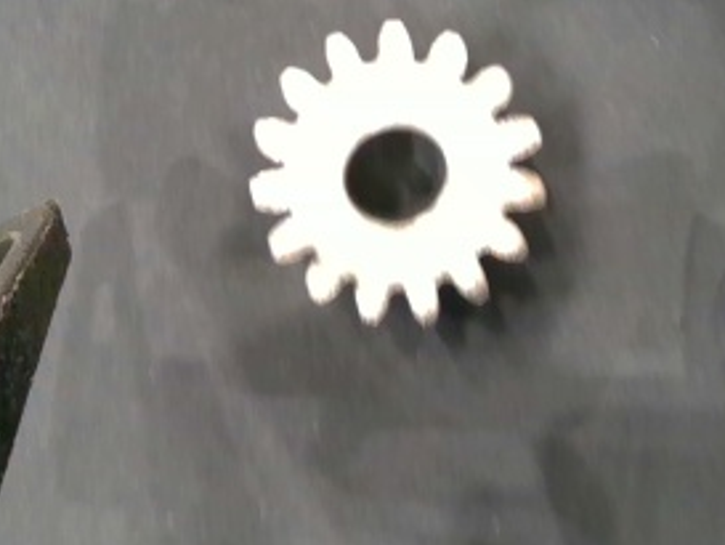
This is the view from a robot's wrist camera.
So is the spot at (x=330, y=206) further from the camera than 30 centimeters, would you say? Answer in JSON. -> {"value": false}
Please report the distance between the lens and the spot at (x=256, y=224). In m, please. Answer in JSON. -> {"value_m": 0.151}
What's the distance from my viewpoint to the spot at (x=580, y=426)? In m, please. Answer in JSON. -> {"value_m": 0.157}
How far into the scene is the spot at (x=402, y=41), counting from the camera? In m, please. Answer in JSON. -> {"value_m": 0.124}
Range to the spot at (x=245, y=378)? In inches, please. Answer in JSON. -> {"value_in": 6.1}
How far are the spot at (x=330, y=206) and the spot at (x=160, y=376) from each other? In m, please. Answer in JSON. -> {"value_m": 0.053}
